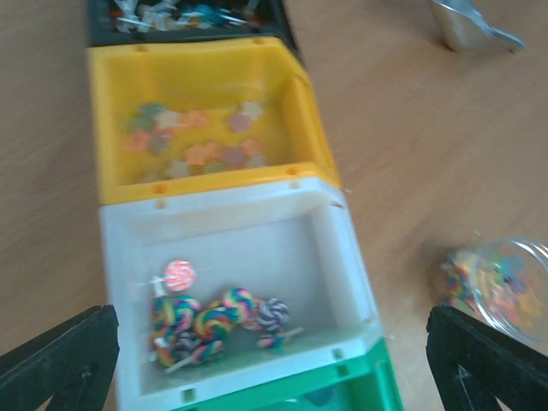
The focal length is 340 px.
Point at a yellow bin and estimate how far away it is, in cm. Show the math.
Location: (208, 79)
Edge pixels: (94, 126), (316, 109)
Size in the image = √((316 − 94)² + (126 − 109)²) = 223 px
Real size ≈ 17.9 cm
Depth = focal length × real size / size in the image = 340 × 17.9 / 223 = 27.3 cm
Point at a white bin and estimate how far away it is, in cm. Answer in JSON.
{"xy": [278, 240], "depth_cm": 29.5}
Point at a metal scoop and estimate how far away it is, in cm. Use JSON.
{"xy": [467, 32], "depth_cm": 38.9}
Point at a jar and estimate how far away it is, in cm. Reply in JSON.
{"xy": [495, 282], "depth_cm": 27.4}
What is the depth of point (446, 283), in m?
0.292
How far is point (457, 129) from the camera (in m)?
0.375
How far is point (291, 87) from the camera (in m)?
0.303
